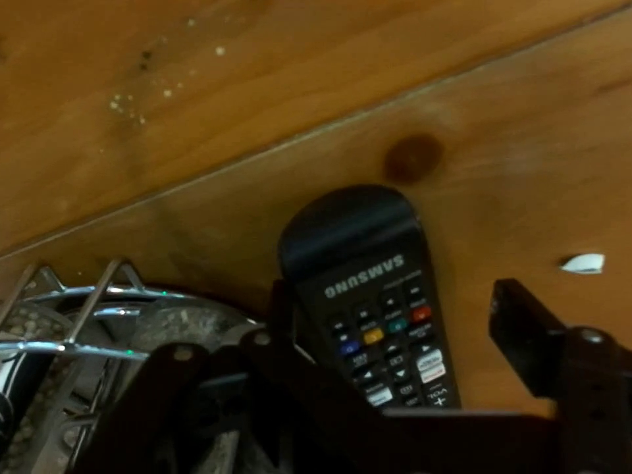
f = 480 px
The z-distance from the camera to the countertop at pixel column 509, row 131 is 13 cm.
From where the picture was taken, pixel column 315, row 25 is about 11 cm away.
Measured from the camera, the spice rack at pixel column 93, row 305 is 14 cm away.
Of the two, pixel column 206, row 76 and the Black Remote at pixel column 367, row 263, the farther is the Black Remote at pixel column 367, row 263.
